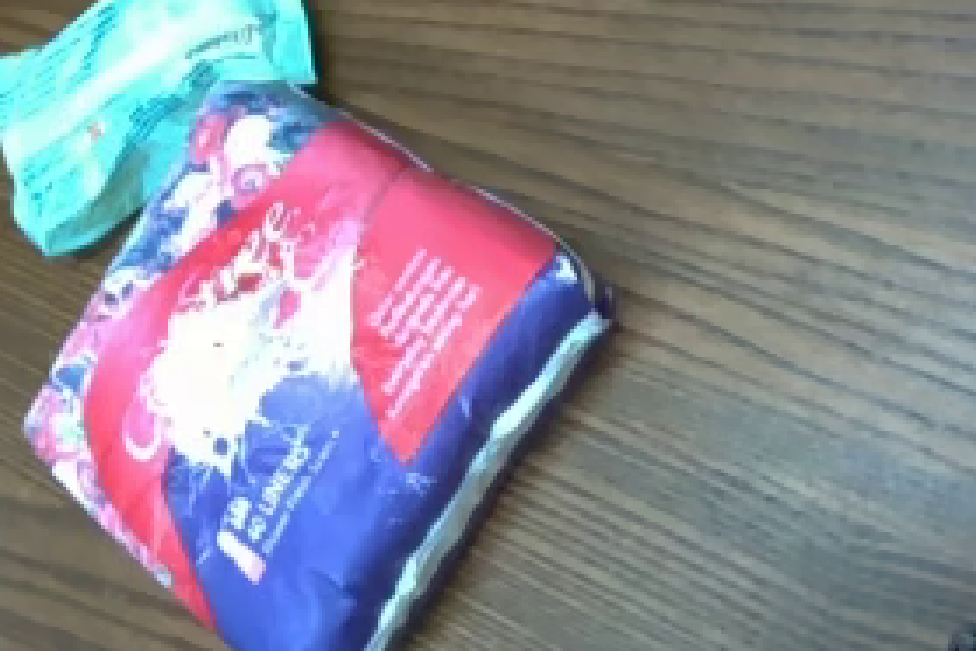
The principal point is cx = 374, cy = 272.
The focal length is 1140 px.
Find the purple package in the camera frame (x right, y down, z forward) and report its coordinates in cm.
(-0.8, 1.4, 28.4)
Could you estimate the x, y, z coordinates of the green packet relative to the camera? I'd like them in cm, and the axes are x right, y down, z forward.
(-5.5, -7.9, 35.8)
